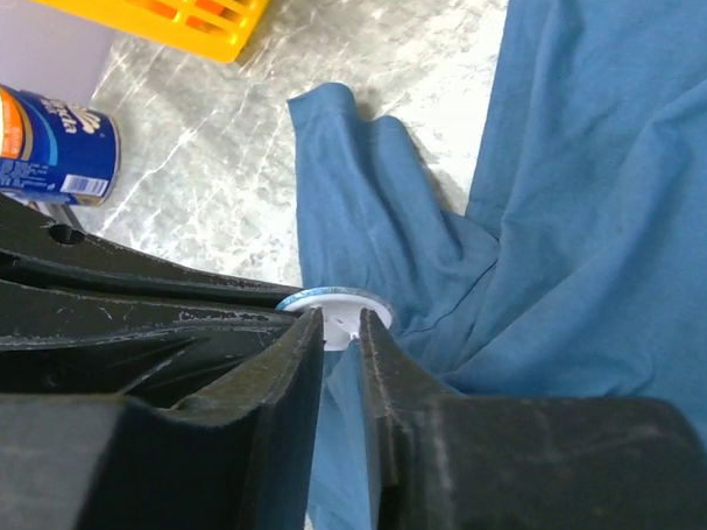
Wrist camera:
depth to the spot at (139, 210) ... 45 cm.
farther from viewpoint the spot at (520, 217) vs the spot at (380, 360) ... The spot at (520, 217).
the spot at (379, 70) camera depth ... 29 cm.
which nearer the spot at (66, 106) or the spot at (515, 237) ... The spot at (515, 237).
